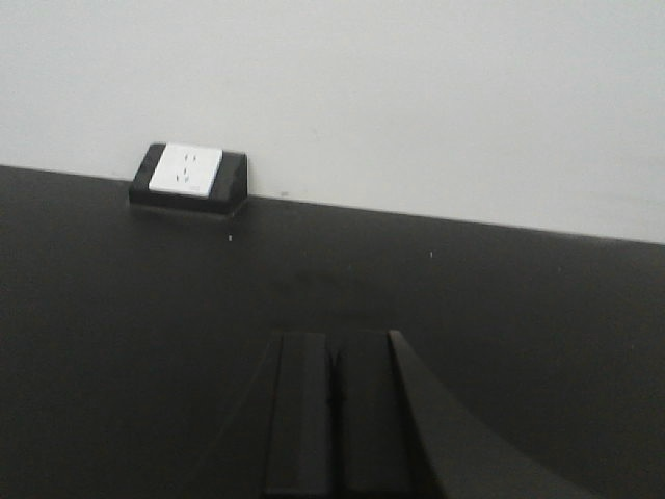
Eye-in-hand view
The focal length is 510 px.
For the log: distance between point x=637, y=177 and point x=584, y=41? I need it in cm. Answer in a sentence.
Going straight from point x=637, y=177 to point x=584, y=41 covers 20 centimeters.
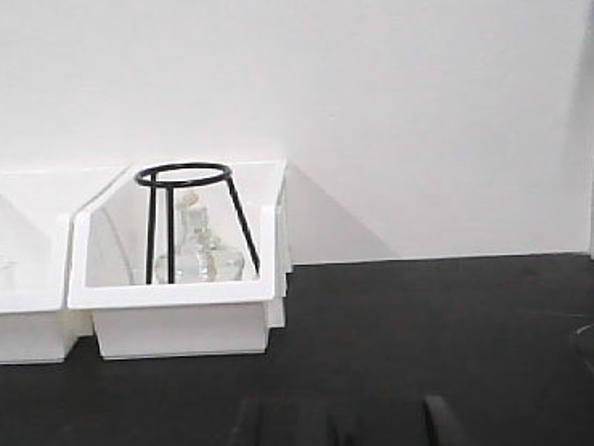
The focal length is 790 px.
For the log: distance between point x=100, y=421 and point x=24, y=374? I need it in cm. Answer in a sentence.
Going straight from point x=100, y=421 to point x=24, y=374 covers 11 centimeters.
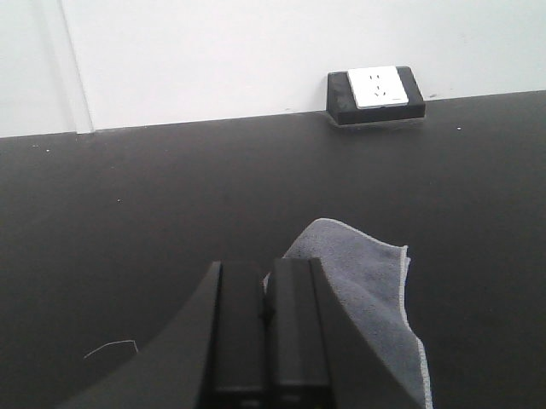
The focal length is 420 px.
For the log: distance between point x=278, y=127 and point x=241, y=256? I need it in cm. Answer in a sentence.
Going straight from point x=278, y=127 to point x=241, y=256 covers 36 centimeters.
